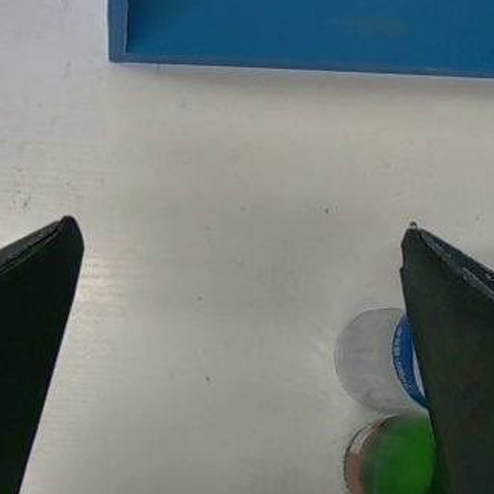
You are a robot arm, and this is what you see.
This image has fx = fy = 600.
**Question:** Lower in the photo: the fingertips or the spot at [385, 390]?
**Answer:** the spot at [385, 390]

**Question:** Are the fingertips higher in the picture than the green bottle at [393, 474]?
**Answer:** yes

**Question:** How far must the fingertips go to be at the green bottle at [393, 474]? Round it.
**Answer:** 23 centimetres

